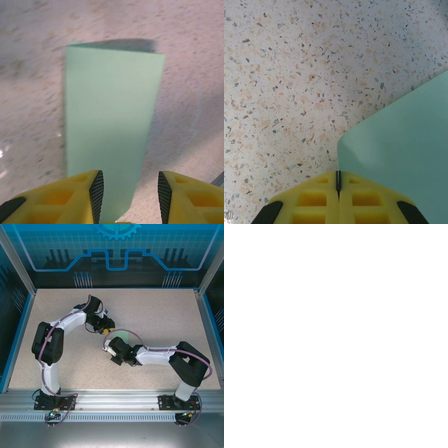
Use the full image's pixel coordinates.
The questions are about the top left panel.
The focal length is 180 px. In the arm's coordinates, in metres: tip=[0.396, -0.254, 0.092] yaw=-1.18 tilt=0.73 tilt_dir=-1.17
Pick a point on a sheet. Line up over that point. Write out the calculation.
Sheet: at (109, 121)
Going straight down, the gripper lands at: (64, 120)
Error right in the image ≈ 0.043 m
Error up in the image ≈ -0.017 m
Image right, in the arm's axes = (cos(yaw), sin(yaw)) = (cos(-1.18), sin(-1.18)) = (0.381, -0.925)
Image up, in the arm's axes = (-sin(yaw), cos(yaw)) = (0.925, 0.381)
Move = error right × image right + error up × image up = 0.043 × (0.381, -0.925) + (-0.017) × (0.925, 0.381) = (0.001, -0.046) m
New position = tip + move = (0.396, -0.254) + (0.001, -0.046) = (0.397, -0.300) m
Distance to move = √(0.001² + (-0.046)²) = 0.046 m
Lined up already (within 0.02 m)? 0.046 ≥ 0.02, so no
